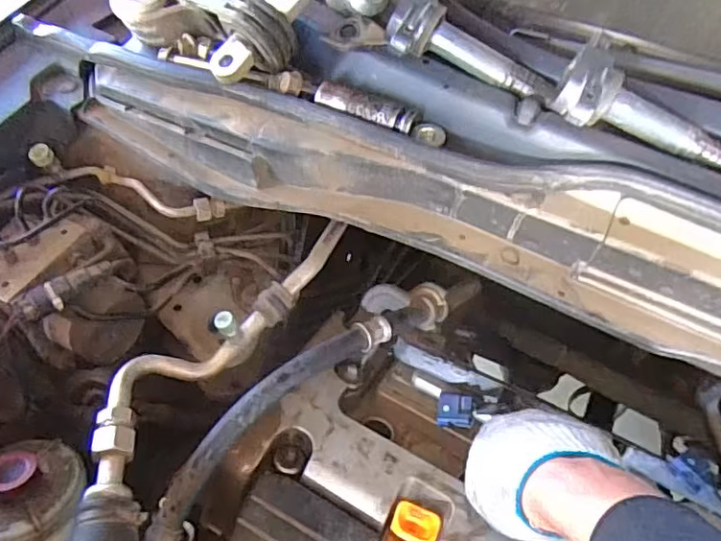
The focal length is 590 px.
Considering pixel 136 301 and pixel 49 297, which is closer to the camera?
pixel 49 297

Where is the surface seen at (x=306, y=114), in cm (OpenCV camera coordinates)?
(-4.1, -11.8, 43.6)

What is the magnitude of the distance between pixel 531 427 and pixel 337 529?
0.16m

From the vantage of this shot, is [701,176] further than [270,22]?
No

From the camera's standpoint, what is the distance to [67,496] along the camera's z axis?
415 mm

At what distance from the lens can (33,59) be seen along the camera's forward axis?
0.54 m

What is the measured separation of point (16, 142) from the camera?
1.740 feet

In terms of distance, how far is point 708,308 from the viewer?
40.7 cm

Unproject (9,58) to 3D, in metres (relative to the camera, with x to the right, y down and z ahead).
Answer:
(-0.337, -0.204, 0.537)

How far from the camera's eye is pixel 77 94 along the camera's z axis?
0.53m

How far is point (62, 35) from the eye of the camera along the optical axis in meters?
0.53

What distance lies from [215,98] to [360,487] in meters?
0.34

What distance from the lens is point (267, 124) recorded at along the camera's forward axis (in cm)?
45.7

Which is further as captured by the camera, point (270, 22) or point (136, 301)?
point (136, 301)

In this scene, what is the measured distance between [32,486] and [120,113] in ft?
1.01

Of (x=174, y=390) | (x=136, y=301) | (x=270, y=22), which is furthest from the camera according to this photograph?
(x=174, y=390)

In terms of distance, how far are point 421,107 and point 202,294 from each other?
0.28 m

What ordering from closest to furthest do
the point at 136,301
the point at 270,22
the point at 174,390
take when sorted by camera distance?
the point at 270,22
the point at 136,301
the point at 174,390

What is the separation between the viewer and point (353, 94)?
0.43m

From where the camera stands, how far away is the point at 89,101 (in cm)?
51.7

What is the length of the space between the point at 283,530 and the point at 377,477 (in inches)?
3.26

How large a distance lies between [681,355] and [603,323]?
5.2 cm

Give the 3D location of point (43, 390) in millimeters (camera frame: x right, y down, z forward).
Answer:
(-278, 105, 507)
